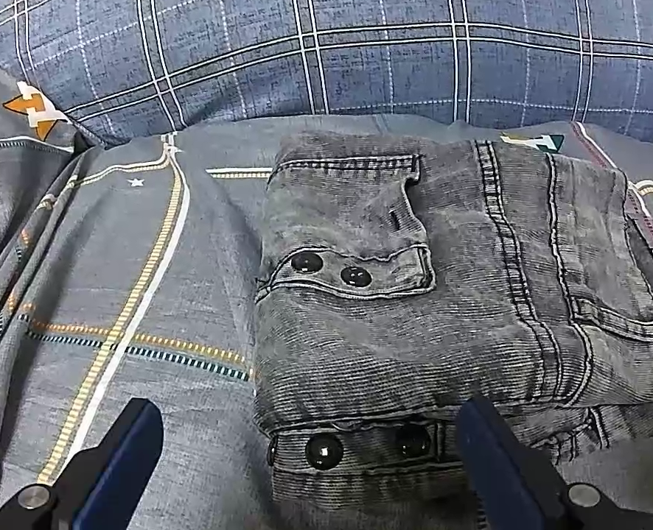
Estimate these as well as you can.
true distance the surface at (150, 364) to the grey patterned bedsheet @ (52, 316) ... 9.0 centimetres
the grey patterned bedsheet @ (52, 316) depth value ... 25.7 centimetres
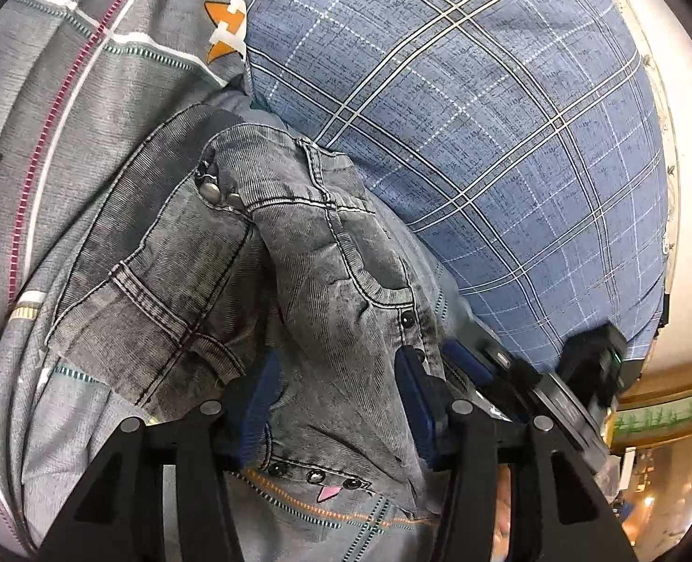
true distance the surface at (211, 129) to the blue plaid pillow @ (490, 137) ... 26.6 centimetres
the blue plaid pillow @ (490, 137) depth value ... 23.9 centimetres
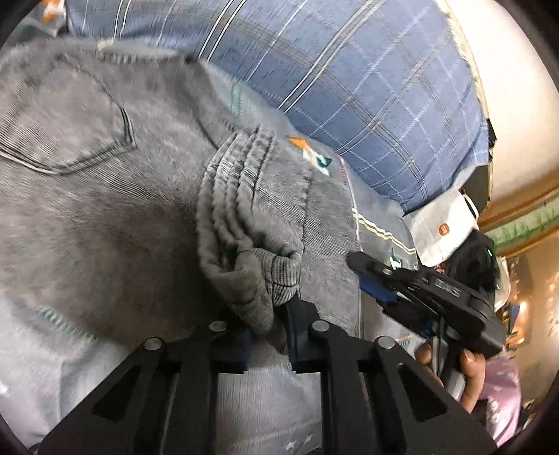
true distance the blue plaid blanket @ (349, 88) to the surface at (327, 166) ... 14.3 centimetres
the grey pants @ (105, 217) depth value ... 10.3 centimetres
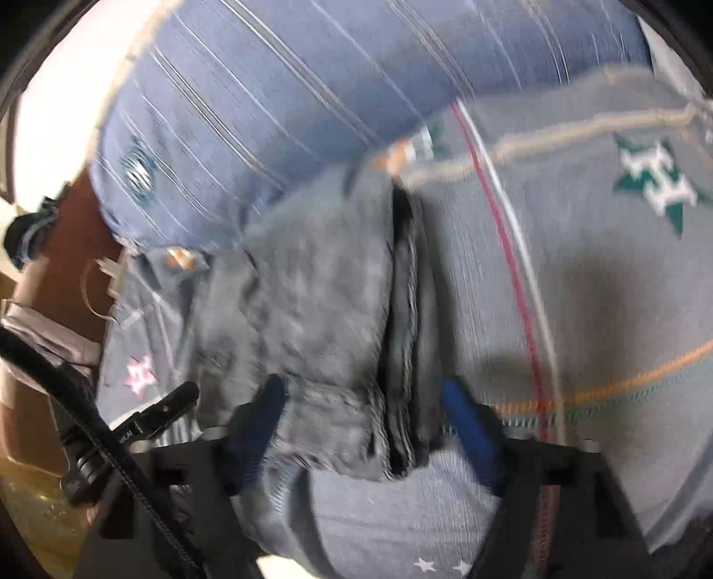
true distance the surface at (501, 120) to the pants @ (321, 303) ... 24.6 centimetres
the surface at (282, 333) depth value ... 17.9 centimetres
